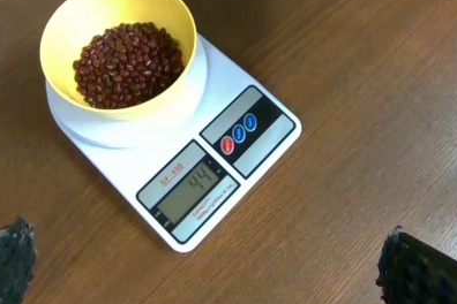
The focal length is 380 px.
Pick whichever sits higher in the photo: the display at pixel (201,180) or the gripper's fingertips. the display at pixel (201,180)
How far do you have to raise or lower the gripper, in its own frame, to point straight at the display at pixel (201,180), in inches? 4.3 inches down
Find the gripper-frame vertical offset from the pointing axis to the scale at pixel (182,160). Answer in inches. 3.8 inches down
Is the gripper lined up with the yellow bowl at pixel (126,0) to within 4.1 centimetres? no
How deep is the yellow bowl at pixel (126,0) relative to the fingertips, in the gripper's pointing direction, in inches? 10.3 inches
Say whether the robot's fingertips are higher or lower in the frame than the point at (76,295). higher
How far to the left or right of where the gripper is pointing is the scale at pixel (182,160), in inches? 1.0 inches left
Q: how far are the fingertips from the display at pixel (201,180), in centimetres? 21.5 centimetres
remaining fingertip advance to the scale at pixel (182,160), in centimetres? 19.4 centimetres
